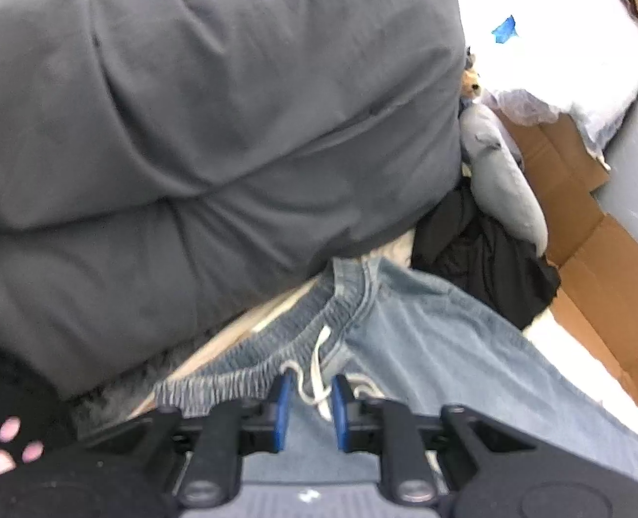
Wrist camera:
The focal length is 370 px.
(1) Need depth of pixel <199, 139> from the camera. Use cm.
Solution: It's 27.2cm away.
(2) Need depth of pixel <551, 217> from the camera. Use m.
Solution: The camera is 0.673m from pixel <551, 217>.
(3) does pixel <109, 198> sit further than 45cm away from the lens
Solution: no
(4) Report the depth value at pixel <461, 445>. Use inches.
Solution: About 2.8in.
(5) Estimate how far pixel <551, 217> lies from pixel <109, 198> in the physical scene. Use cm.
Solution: That's roughly 78.9cm.
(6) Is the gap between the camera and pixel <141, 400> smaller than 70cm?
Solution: yes
